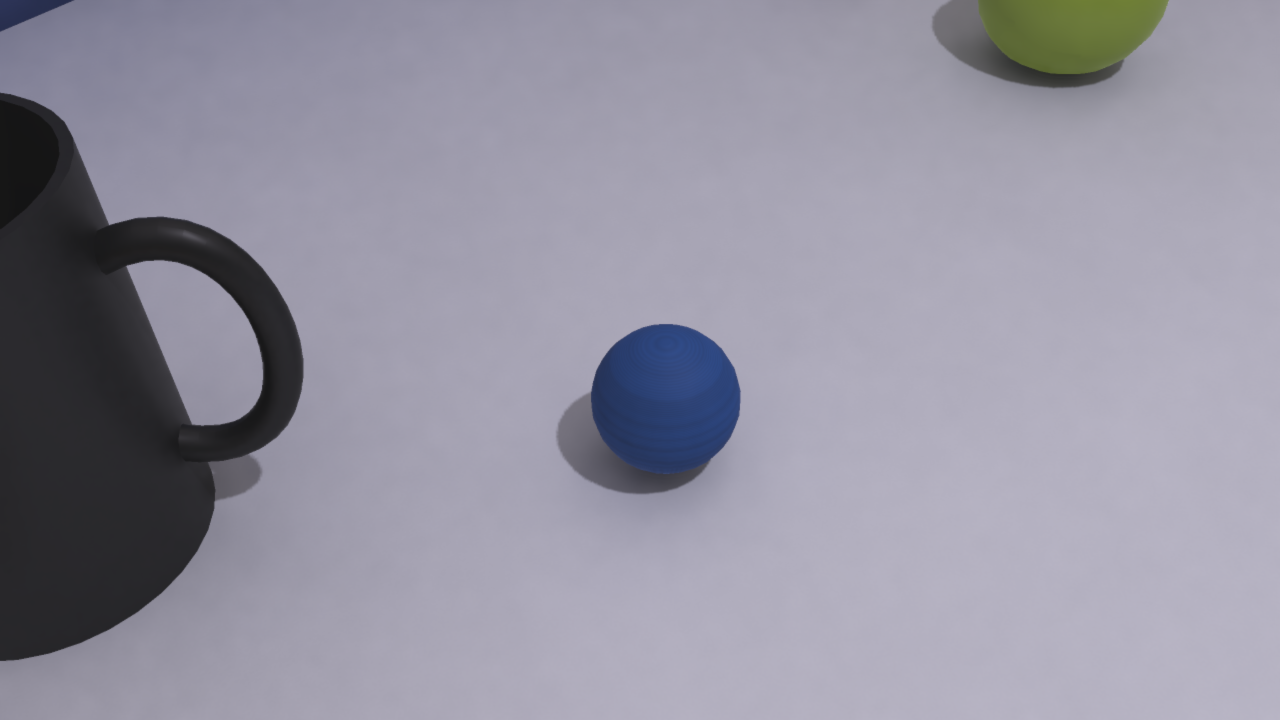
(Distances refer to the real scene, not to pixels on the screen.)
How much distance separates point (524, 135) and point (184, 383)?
179 mm

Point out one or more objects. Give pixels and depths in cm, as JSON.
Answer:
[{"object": "mug", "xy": [104, 396], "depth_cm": 25.1}]

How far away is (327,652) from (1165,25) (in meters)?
0.483

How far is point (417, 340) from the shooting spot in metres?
0.362

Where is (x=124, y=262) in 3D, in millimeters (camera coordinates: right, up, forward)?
(-117, 22, 245)

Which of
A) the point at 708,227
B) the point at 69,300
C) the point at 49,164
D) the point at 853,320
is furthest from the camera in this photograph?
the point at 708,227

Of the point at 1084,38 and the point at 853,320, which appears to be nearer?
the point at 853,320

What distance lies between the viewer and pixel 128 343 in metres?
0.258

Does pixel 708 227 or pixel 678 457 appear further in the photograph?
pixel 708 227

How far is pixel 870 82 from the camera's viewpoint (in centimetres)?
48.9

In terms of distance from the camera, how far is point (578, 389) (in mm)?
344

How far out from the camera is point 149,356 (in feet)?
0.885

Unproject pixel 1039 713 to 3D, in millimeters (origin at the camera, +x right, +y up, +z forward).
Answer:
(96, -85, 260)

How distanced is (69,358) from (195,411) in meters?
0.103

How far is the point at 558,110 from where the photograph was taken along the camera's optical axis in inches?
18.62

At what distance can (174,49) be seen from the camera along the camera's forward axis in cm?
51.9

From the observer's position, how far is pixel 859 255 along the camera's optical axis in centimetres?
39.4

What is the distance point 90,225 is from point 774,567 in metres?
0.188
